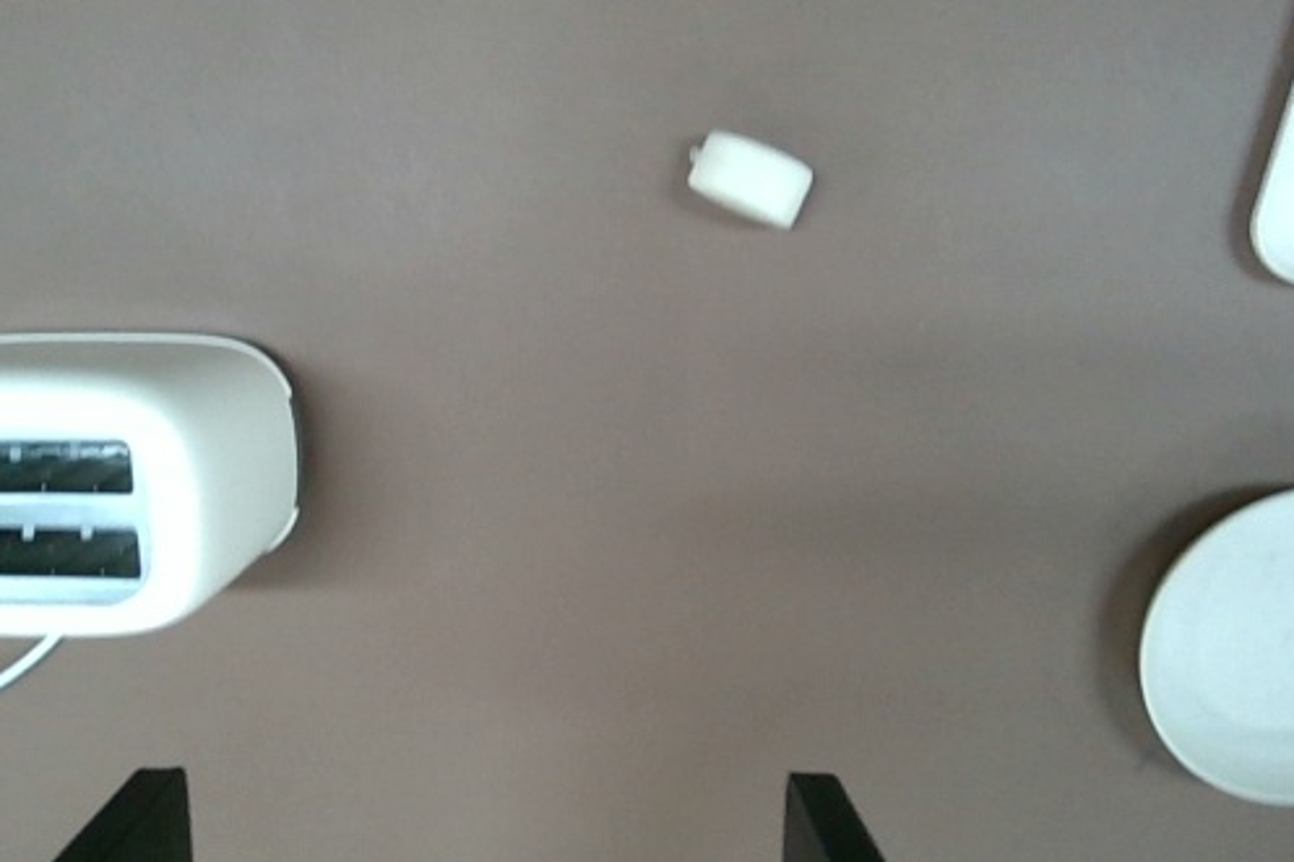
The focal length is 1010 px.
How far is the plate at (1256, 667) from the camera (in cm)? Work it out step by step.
Actual span ~ 18.5 cm
Edges: (1257, 503), (1257, 800)
Span in pixels = 800 - 503 = 297 px
Distance from the camera = focal length * actual span / span in pixels = 1010 * 18.5 / 297 = 62.9 cm
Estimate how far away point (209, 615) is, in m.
0.646
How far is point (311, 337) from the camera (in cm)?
60.6
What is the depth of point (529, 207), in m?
0.584
